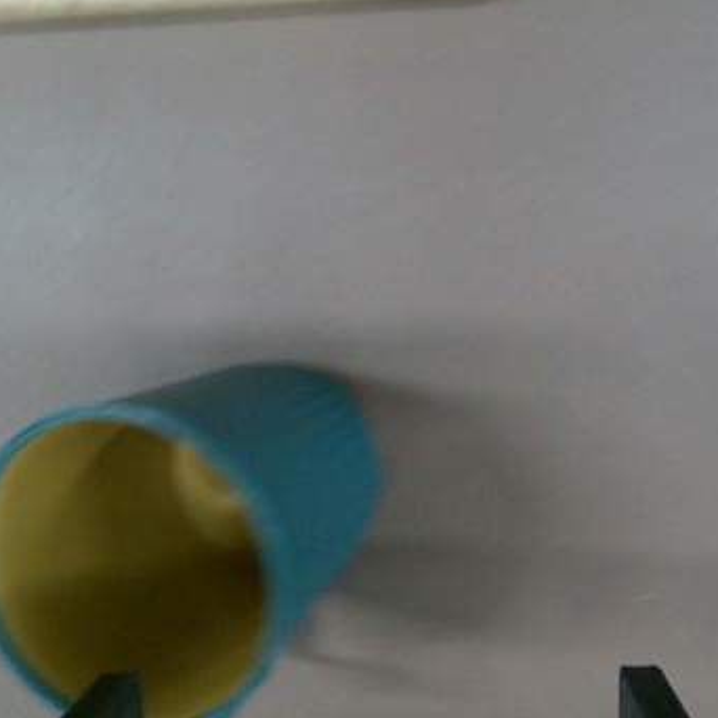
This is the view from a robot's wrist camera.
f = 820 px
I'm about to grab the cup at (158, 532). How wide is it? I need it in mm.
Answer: 87 mm, roughly.
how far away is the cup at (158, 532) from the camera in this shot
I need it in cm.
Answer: 26.6 cm or so.
